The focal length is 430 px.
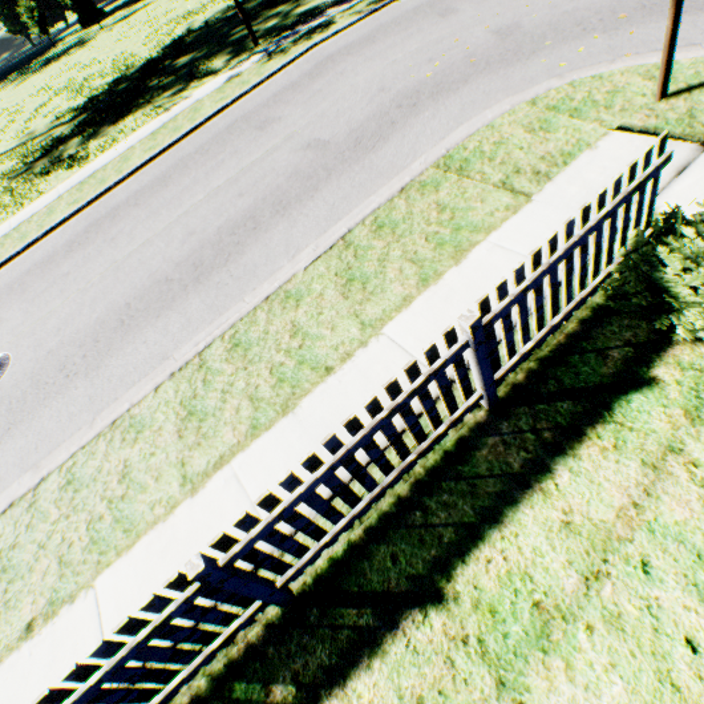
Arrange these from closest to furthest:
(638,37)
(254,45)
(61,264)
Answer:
(638,37)
(61,264)
(254,45)

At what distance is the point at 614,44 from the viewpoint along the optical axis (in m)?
6.93

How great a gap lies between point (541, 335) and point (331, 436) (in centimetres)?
228

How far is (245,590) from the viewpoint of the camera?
3.14 m

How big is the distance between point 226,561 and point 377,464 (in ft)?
4.32

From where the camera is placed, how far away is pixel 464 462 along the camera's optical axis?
151 inches

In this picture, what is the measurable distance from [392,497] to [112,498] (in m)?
3.36

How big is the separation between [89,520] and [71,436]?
5.73 ft

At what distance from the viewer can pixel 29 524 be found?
5225 mm

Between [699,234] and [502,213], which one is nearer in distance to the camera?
[699,234]

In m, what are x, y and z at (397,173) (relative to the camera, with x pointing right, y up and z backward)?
(0.77, 3.01, -7.09)

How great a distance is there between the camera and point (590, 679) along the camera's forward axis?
2.73 m

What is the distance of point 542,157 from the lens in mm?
5772

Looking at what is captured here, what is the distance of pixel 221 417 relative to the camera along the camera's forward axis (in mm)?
5100

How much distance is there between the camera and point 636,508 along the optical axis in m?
3.17

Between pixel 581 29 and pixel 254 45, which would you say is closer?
pixel 581 29

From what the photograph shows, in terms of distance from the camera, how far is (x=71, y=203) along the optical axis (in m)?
12.3

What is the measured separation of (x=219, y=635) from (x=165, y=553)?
47.7 inches

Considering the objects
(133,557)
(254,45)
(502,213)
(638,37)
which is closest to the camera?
(133,557)

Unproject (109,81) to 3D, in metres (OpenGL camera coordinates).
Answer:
(-13.46, 15.04, -23.39)

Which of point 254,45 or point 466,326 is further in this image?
point 254,45

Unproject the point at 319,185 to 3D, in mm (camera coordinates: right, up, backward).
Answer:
(-597, 3085, -7802)

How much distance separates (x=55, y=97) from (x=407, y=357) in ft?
113
